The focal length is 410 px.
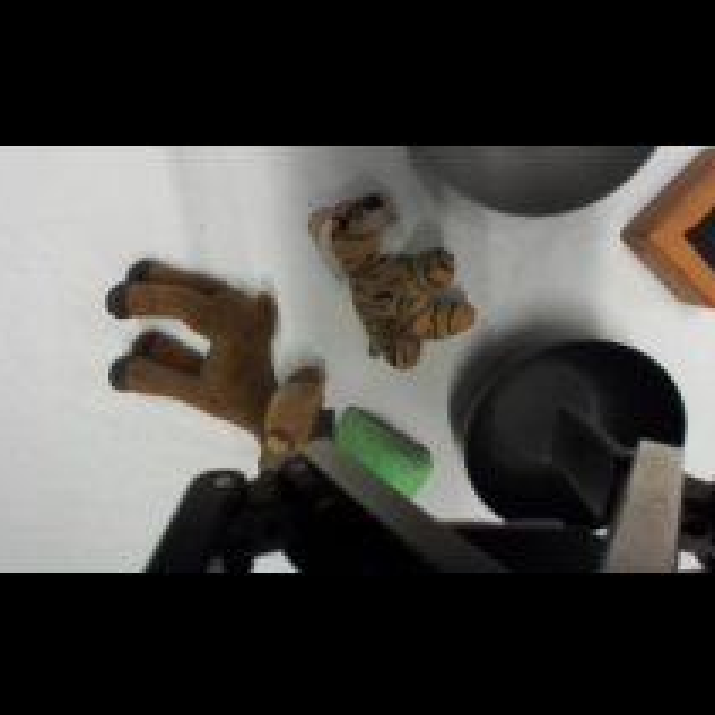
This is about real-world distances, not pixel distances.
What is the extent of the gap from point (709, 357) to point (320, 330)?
36.0 centimetres

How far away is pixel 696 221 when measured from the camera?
0.31m

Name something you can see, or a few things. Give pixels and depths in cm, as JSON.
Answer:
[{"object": "brown animal toy", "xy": [238, 357], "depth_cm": 33.0}, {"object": "black bowl", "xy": [526, 415], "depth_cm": 38.7}, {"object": "tiger", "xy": [394, 286], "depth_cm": 27.3}]

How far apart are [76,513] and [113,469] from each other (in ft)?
0.23

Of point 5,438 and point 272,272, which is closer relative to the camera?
point 272,272

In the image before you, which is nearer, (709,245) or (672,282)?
(709,245)

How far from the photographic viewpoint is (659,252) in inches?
12.57

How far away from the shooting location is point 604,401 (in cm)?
37.7

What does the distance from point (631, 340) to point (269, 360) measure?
32.9 cm

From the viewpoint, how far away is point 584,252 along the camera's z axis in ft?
1.15

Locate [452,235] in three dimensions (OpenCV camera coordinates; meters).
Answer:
(0.081, -0.104, 0.349)

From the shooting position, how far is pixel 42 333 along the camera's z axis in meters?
0.38

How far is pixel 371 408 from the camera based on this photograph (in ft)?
1.29

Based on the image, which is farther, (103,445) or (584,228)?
(103,445)

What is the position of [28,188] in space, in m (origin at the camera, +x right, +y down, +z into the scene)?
(-0.270, -0.139, 0.343)

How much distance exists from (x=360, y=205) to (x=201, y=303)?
0.470 ft

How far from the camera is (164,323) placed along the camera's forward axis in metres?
0.37

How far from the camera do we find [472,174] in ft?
1.07
